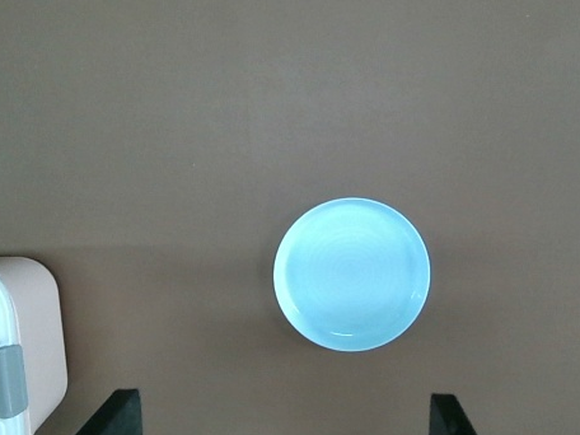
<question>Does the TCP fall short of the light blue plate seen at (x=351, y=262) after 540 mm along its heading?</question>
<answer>No.</answer>
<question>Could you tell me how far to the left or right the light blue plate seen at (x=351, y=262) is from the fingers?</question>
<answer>Right 5.0 cm.</answer>
